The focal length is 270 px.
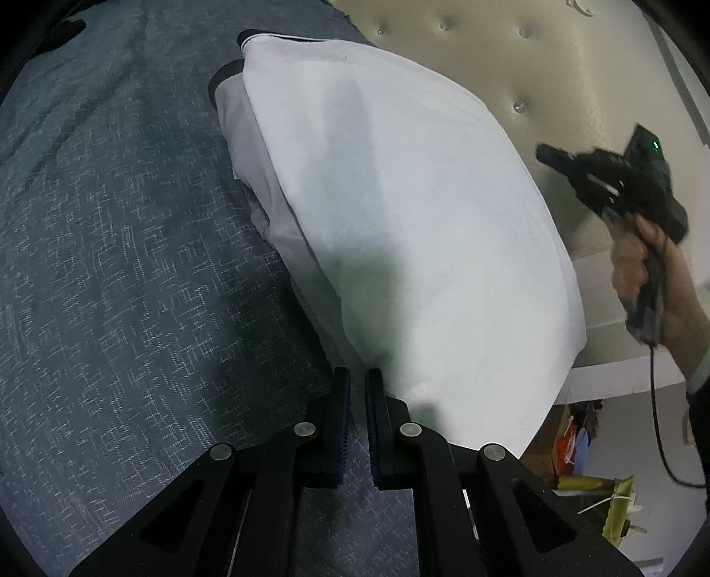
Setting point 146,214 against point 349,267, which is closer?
point 349,267

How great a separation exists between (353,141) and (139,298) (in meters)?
0.169

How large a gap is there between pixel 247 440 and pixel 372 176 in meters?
0.180

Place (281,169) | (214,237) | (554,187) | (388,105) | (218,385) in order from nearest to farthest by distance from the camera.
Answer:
(281,169), (388,105), (218,385), (214,237), (554,187)

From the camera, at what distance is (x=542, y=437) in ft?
2.739

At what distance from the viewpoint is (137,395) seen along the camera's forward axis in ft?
0.422

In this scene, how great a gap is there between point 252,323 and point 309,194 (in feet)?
0.348

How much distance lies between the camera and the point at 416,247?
0.401 feet

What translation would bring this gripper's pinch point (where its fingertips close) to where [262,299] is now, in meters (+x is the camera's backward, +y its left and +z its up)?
(-0.057, 0.066, 0.034)

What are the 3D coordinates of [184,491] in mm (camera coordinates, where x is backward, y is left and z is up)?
(-43, 41, -46)

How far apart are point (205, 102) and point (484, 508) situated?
35.3cm

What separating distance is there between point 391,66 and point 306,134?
115 mm

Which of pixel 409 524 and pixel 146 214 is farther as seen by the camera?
pixel 409 524

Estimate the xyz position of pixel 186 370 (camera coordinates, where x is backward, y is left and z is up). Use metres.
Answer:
(-0.150, 0.111, -0.047)

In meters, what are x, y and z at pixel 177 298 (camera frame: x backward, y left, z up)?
(-0.158, 0.121, 0.001)

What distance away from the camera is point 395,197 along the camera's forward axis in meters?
0.122

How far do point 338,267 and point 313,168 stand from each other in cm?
4.9

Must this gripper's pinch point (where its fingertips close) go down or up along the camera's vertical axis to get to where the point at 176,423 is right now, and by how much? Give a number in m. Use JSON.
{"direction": "down", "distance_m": 0.048}

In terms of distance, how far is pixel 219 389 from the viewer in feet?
0.517

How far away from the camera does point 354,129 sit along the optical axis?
123 millimetres

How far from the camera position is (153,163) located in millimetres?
162

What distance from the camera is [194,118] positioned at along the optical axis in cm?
18.8

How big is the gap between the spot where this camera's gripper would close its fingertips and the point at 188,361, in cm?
11.2

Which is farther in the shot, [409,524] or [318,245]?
[409,524]

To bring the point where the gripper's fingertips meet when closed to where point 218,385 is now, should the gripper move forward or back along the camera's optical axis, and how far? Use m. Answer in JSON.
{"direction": "forward", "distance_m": 0.028}

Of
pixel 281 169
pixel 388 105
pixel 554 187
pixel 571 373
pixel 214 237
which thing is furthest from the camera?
pixel 571 373

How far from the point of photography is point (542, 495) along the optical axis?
1.58 inches
